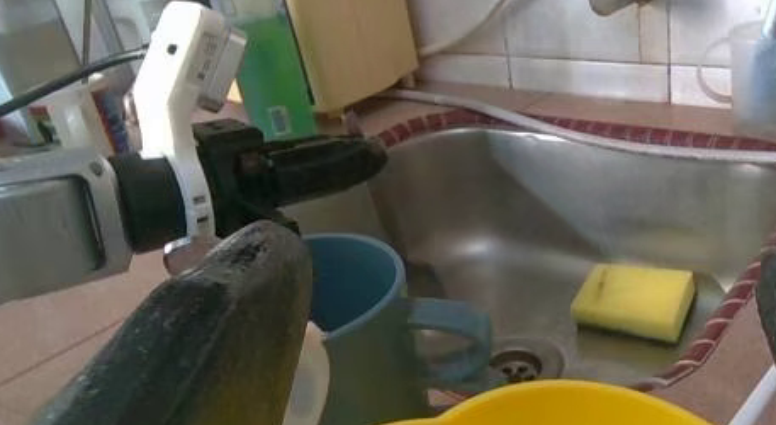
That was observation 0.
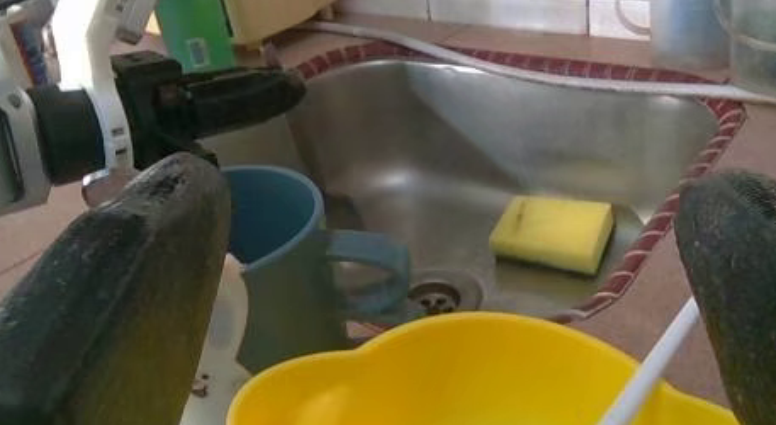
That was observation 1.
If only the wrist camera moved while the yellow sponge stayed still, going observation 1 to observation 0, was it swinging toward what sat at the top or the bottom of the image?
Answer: the top
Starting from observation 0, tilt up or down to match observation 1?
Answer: down
